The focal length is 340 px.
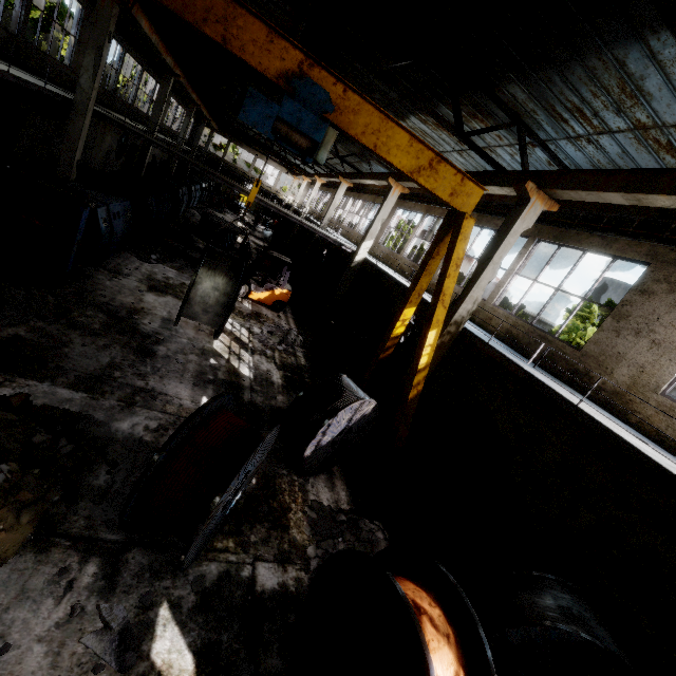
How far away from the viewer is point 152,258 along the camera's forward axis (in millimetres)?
13867

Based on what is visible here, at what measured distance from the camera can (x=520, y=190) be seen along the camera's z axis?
8.38 metres

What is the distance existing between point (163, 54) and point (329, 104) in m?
17.5

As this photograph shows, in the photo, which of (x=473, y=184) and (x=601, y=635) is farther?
(x=473, y=184)

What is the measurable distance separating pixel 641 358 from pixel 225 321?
933 cm

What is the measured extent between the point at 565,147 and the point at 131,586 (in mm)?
13192

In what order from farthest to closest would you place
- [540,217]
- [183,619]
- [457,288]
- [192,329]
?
[457,288] > [540,217] > [192,329] > [183,619]

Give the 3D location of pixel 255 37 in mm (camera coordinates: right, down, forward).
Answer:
(-1414, -5126, 5766)

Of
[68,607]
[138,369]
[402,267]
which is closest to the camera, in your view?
[68,607]

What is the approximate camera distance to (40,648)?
3.27 metres

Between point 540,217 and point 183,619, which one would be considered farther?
point 540,217

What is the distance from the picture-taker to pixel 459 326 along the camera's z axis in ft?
30.8

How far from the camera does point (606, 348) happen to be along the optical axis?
27.9 ft

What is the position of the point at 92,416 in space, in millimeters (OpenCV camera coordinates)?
(-4220, 1352, 5809)

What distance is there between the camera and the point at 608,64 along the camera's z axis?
625 centimetres

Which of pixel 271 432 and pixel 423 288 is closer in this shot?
pixel 271 432

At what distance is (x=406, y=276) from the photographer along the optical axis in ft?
59.9

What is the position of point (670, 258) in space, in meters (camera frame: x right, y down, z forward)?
(7.86, -1.89, 8.00)

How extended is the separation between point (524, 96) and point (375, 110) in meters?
4.49

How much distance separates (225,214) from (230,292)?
3331 centimetres

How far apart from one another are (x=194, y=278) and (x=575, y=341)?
28.1 m

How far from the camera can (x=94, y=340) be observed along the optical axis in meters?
7.64

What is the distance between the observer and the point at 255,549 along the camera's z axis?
5.20m
